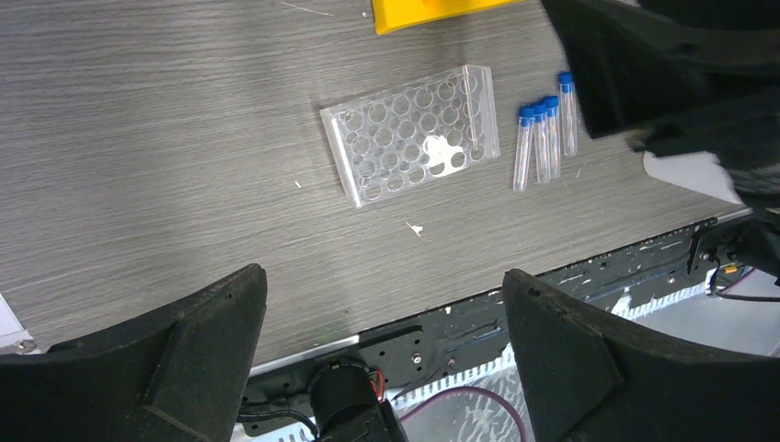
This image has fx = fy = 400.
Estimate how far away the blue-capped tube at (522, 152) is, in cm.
39.5
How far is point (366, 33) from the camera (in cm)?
29.7
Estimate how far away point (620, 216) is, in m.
0.48
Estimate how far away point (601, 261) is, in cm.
49.7
